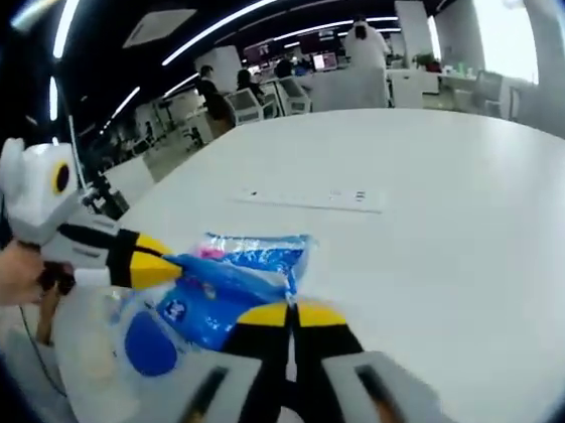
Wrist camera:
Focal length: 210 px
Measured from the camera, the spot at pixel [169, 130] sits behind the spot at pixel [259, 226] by 4.661 meters.
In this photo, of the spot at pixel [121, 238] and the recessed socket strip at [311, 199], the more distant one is the recessed socket strip at [311, 199].
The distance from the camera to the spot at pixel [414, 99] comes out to 2.119 meters.
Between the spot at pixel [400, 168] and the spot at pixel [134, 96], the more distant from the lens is the spot at pixel [134, 96].
